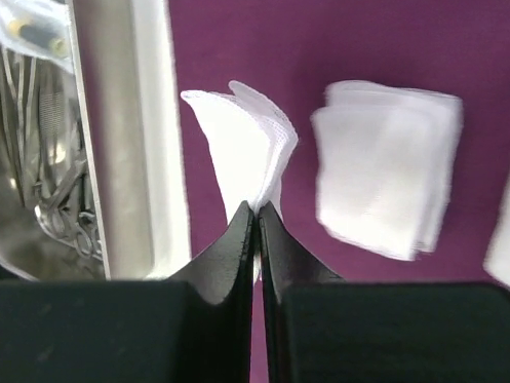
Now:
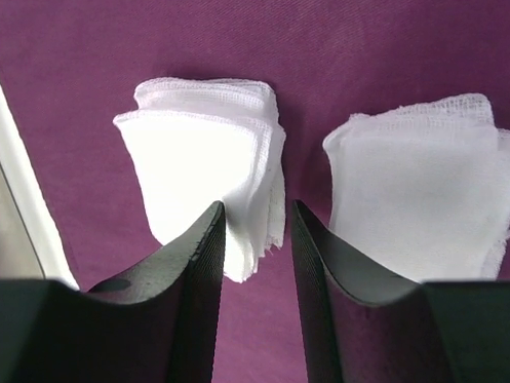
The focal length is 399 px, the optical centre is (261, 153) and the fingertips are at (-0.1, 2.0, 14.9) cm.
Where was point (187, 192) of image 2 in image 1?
[365, 183]
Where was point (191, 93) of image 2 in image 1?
[386, 97]
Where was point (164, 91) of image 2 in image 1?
[360, 93]
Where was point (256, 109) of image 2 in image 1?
[444, 117]
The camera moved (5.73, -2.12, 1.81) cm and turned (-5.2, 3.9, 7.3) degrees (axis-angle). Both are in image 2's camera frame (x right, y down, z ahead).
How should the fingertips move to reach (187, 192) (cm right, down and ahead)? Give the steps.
Match in image 1: (365, 183)
Lens distortion: small
Corrected for the turn = (365, 183) rotated by (5.2, -3.9, -7.3) degrees = (337, 135)
Shift in x = 337 - 187 = 150 px
Pixels from centre = 337 - 261 = 76 px
Depth = (focal length · move right - pixels from centre · move ahead) / shift = (399 · 5.73 - 76 · 1.81) / 150 = (2286.27 - 137.56) / 150 = 2148.71 / 150 = 14.3 cm
Right of the camera = (x - centre x) · depth / focal length = (187 - 261) · 14.3 / 399 = -2.7 cm
Down from the camera = (y - centre y) · depth / focal length = (192 - 153) · 14.3 / 399 = 1.4 cm
From the fingertips = (right, down, depth) - fingertips = (-2.7, 1.4, 14.3) - (-0.1, 2.0, 14.9) = (-2.6, -0.6, -0.6) cm
Would the fingertips close on that exact spot? maybe
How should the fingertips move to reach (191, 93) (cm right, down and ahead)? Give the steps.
Match in image 1: (386, 97)
Lens distortion: small
Corrected for the turn = (386, 97) rotated by (5.2, -3.9, -7.3) degrees = (348, 47)
Shift in x = 348 - 191 = 157 px
Pixels from centre = 348 - 261 = 87 px
Depth = (focal length · move right - pixels from centre · move ahead) / shift = (399 · 5.73 - 87 · 1.81) / 157 = (2286.27 - 157.47) / 157 = 2128.8 / 157 = 13.6 cm
Right of the camera = (x - centre x) · depth / focal length = (191 - 261) · 13.6 / 399 = -2.4 cm
Down from the camera = (y - centre y) · depth / focal length = (93 - 153) · 13.6 / 399 = -2.0 cm
From the fingertips = (right, down, depth) - fingertips = (-2.4, -2.0, 13.6) - (-0.1, 2.0, 14.9) = (-2.3, -4.0, -1.3) cm
Would the fingertips close on that exact spot? no
